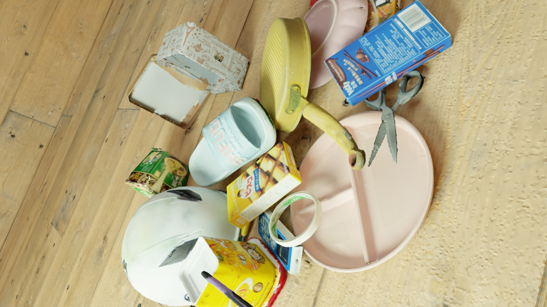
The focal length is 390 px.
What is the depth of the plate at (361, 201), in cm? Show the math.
Endpoints: (362, 112), (361, 270)
Physical size ~ 22.1 cm
Size in the image = sqrt((362 - 361)**2 + (270 - 112)**2) = 158 px
Depth = focal length * physical size / size in the image = 390 * 22.1 / 158 = 54.6 cm
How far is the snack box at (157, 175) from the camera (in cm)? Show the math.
Endpoints: (145, 156), (185, 185)
Physical size ~ 11.7 cm
Size in the image = sqrt((185 - 145)**2 + (185 - 156)**2) = 49 px
Depth = focal length * physical size / size in the image = 390 * 11.7 / 49 = 93.1 cm
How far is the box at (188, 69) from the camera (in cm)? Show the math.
Endpoints: (217, 38), (166, 120)
Physical size ~ 22.7 cm
Size in the image = sqrt((217 - 166)**2 + (120 - 38)**2) = 97 px
Depth = focal length * physical size / size in the image = 390 * 22.7 / 97 = 91.3 cm
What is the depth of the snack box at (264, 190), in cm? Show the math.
Endpoints: (227, 211), (294, 158)
Physical size ~ 14.1 cm
Size in the image = sqrt((294 - 227)**2 + (211 - 158)**2) = 85 px
Depth = focal length * physical size / size in the image = 390 * 14.1 / 85 = 64.7 cm
